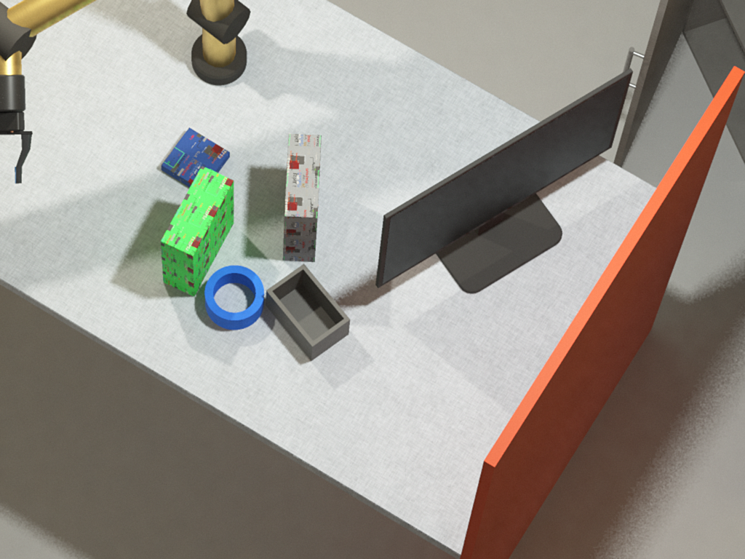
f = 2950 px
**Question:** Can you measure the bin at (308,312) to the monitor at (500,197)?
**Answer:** 41 cm

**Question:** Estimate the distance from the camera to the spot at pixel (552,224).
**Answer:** 535 cm

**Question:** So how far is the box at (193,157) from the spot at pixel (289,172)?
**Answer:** 27 cm

